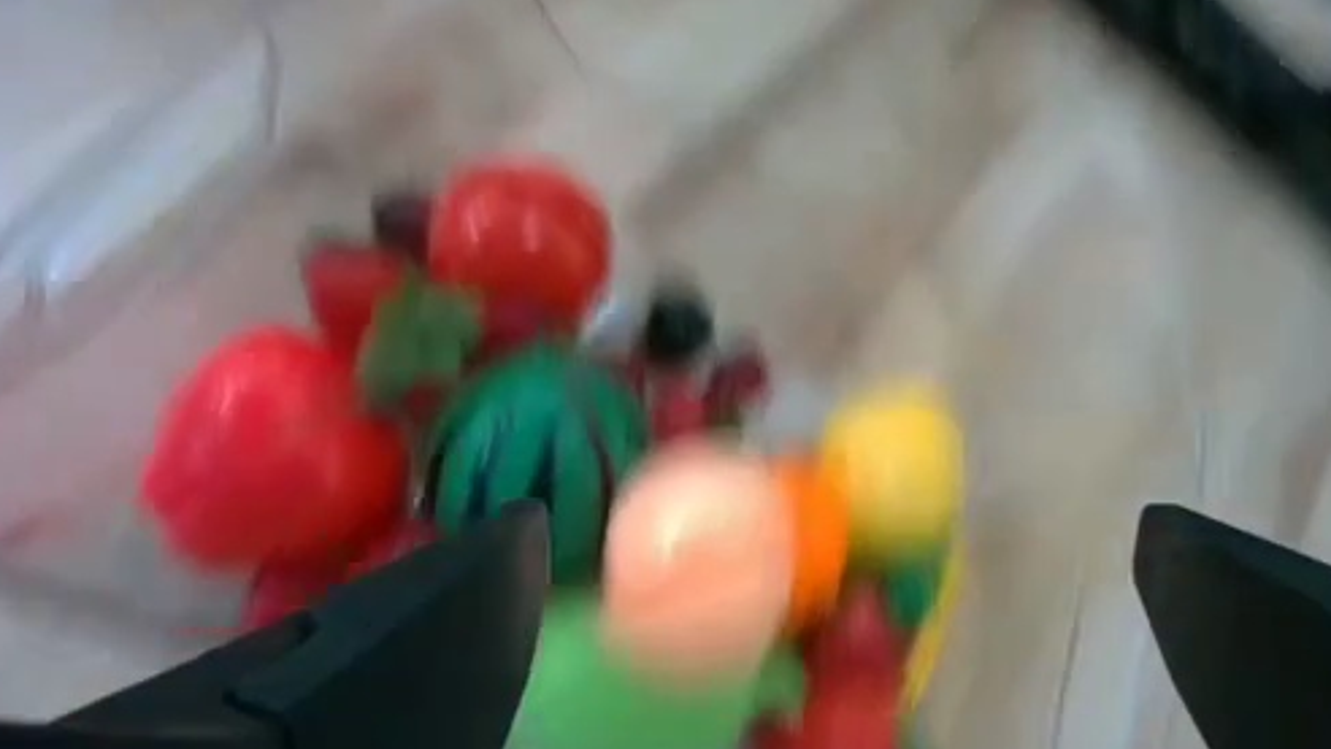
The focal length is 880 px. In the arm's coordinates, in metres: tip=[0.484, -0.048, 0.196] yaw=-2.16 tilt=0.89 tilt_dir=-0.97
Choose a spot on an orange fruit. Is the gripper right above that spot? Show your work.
Orange fruit: at (810, 488)
Where the gripper would land: (583, 677)
Offset right in the picture ≈ 0.061 m
Offset up in the picture ≈ 0.058 m
Picture right, in the arm's axes = (cos(yaw), sin(yaw)) = (cos(-2.16), sin(-2.16)) = (-0.556, -0.831)
Picture up, in the arm's axes = (-sin(yaw), cos(yaw)) = (0.831, -0.556)
Move = offset right × picture right + offset up × picture up = 0.061 × (-0.556, -0.831) + 0.058 × (0.831, -0.556) = (0.014, -0.083) m
New position = tip + move = (0.484, -0.048) + (0.014, -0.083) = (0.498, -0.131) m
Length of the move = √(0.014² + (-0.083)²) = 0.084 m
Lined up (within 0.02 m)? 0.084 ≥ 0.02, so no
